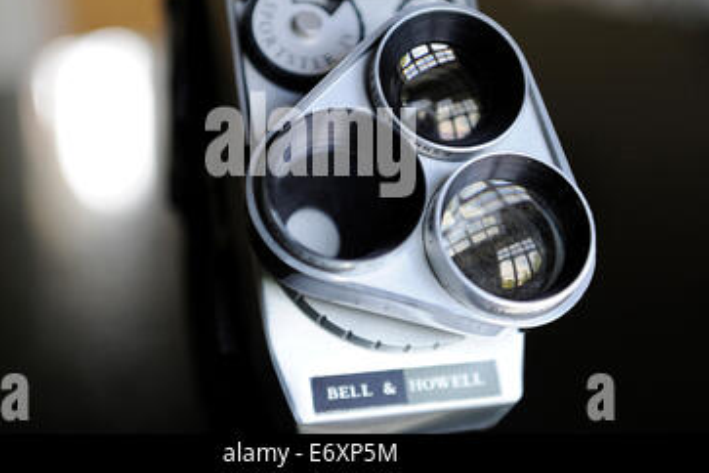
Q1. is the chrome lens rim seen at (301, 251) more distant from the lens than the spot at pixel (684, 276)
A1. No.

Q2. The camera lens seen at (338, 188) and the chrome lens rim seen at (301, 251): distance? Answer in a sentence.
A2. The distance is about 0.019 m.

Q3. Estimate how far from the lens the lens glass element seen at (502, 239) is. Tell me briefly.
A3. Approximately 0.214 m.

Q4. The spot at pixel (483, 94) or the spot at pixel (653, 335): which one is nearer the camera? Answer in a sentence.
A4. The spot at pixel (483, 94) sits closer.

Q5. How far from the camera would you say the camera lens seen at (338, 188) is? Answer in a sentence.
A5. The camera lens seen at (338, 188) sits about 0.226 m away.

